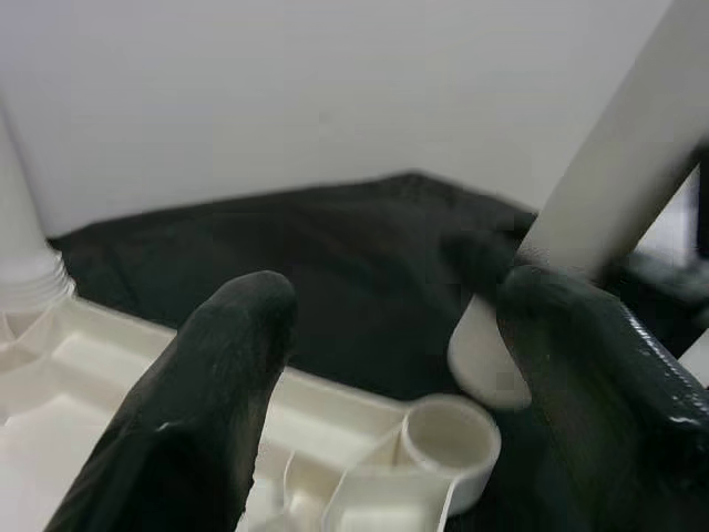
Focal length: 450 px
distance camera point 638,188
(in cm) approximately 17.3 centimeters
need distance point 638,188 to point 412,478
(in cm) approximately 17.0 centimeters
How far from the camera would you say point 661,70 is in cm? approximately 16.1 centimeters
